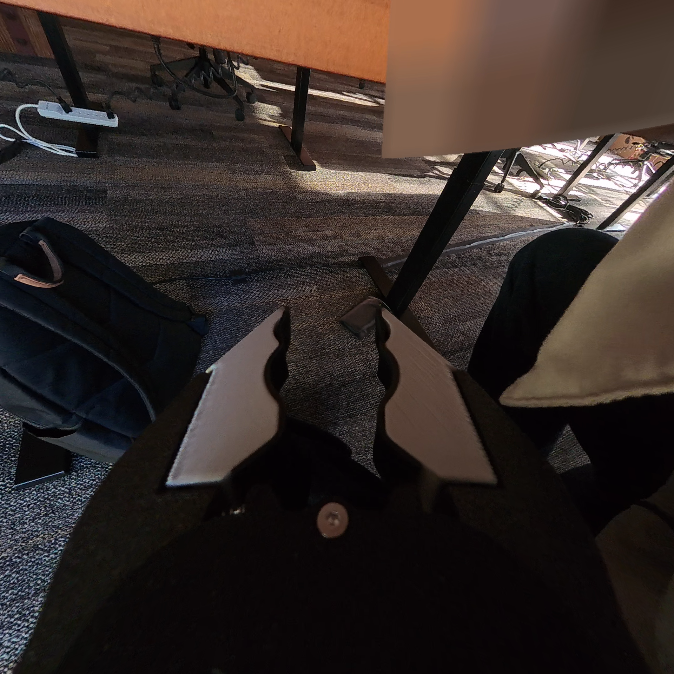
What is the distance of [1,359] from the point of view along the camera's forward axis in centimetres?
35.9

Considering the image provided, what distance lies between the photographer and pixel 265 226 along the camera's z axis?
124.4 centimetres

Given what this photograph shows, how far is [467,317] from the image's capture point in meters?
1.194

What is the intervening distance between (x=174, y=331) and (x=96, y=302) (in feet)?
0.691

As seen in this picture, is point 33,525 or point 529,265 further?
point 33,525

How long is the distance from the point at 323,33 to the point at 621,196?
415.4 centimetres

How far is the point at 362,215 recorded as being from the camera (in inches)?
59.01

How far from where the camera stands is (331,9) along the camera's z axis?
12.0cm

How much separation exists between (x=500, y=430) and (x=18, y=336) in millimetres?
538

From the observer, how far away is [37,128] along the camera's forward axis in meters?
1.293

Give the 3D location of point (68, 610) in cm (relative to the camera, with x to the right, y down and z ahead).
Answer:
(-4.2, 4.3, 4.4)

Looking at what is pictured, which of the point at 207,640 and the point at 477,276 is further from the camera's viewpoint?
the point at 477,276

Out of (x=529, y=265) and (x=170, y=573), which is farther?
(x=529, y=265)

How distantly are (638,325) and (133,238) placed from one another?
1.301 metres

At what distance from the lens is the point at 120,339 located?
18.46 inches

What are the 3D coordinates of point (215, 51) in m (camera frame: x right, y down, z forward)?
(-0.769, -1.803, 1.783)

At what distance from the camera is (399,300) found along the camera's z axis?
1.055 meters

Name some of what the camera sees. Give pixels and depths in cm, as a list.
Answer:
- dark backpack [80,346]: 41.5 cm
- black table leg [437,237]: 83.6 cm
- carpet [218,204]: 126.4 cm
